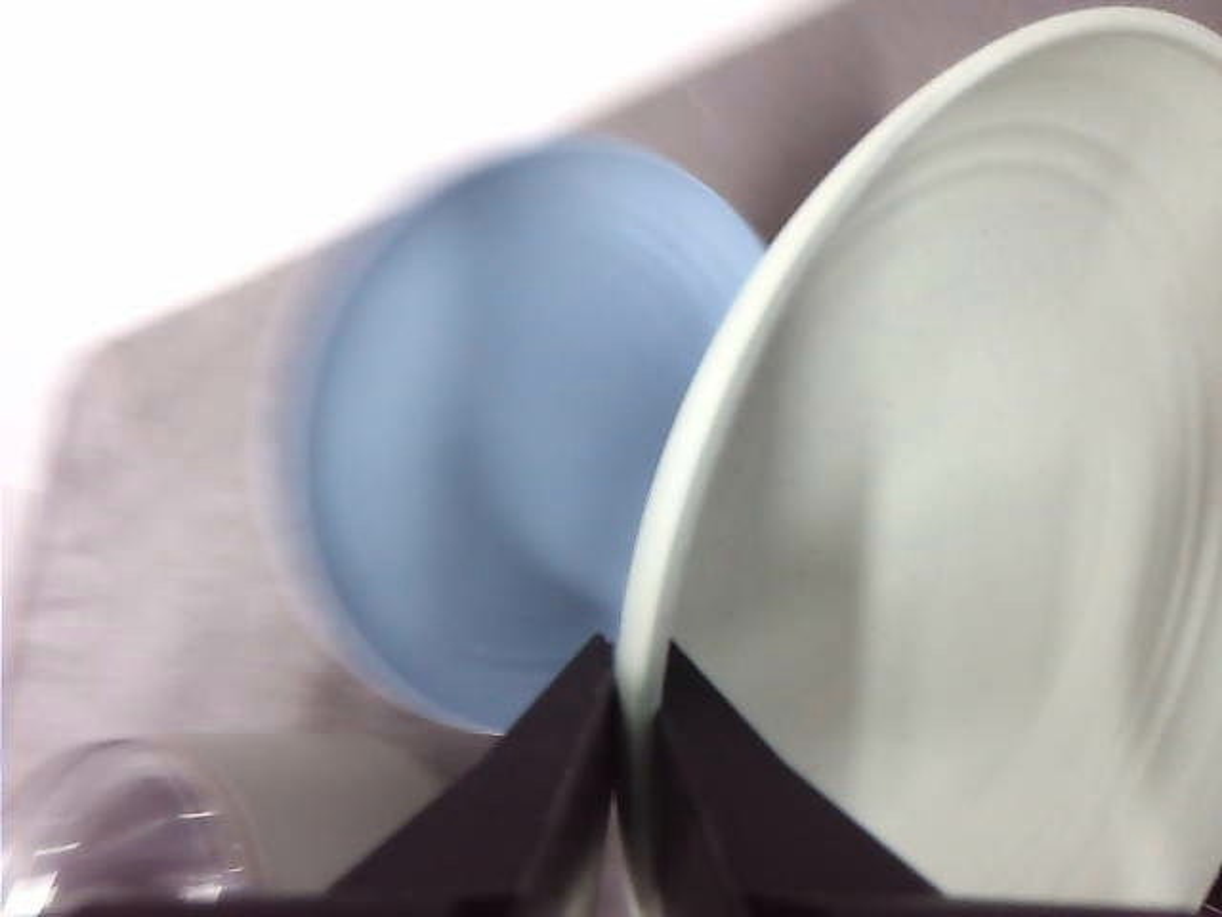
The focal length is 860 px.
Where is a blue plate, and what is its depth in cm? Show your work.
Location: (493, 373)
Edge pixels: (382, 689), (593, 140)
Size in the image = sqrt((593 - 382)**2 + (689 - 140)**2) = 588 px
Real size ~ 18.6 cm
Depth = focal length * real size / size in the image = 860 * 18.6 / 588 = 27.2 cm
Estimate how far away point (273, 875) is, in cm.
29.3
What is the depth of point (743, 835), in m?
0.074
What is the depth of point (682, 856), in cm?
8.6
